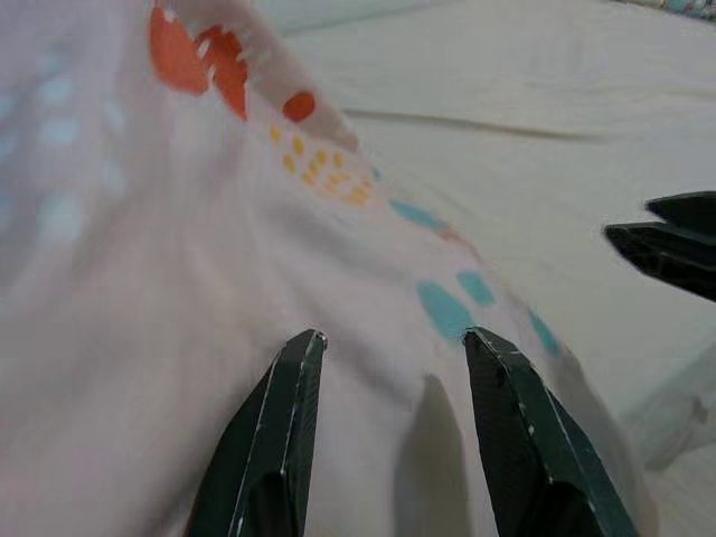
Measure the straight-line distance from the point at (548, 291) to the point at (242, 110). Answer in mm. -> The distance is about 289 mm.
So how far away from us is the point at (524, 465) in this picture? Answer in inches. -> Roughly 3.0 in from the viewpoint.
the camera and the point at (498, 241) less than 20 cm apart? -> No
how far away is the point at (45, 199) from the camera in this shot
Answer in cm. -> Maybe 9.1 cm.
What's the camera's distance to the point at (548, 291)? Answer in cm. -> It's 36.7 cm away.
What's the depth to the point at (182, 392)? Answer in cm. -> It's roughly 8.7 cm from the lens.
